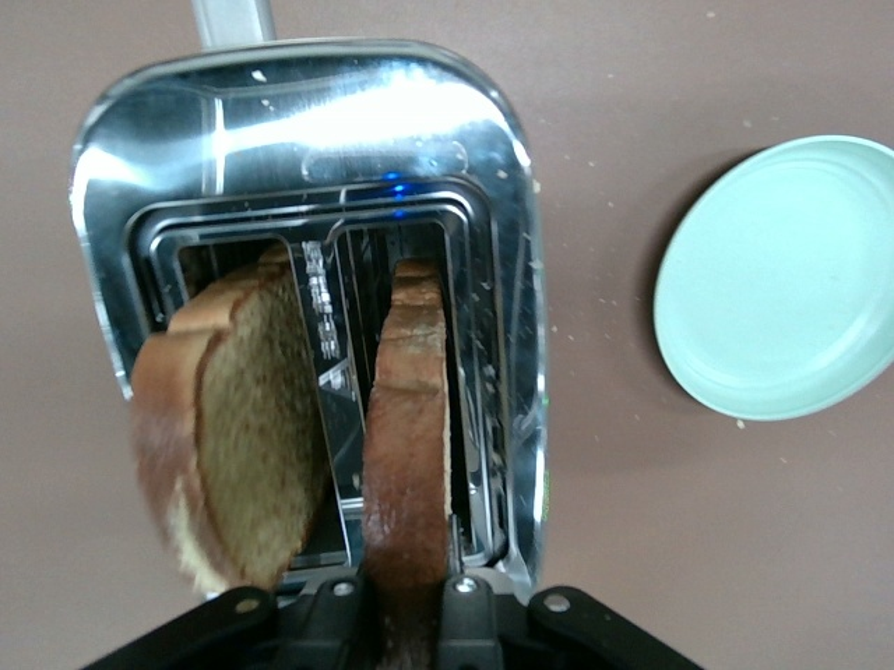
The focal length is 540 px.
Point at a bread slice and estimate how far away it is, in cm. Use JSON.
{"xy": [408, 422], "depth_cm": 12.8}
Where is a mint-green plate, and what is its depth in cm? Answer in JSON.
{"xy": [774, 292], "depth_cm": 38.8}
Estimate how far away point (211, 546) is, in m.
0.159
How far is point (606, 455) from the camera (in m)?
0.432
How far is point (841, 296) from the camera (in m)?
0.392
